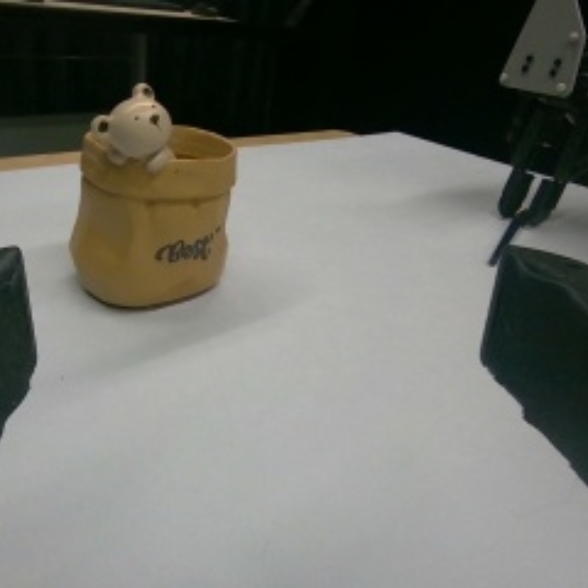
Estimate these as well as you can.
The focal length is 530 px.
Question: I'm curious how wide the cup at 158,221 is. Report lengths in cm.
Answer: 7.2 centimeters

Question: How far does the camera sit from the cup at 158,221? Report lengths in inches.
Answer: 9.9 inches

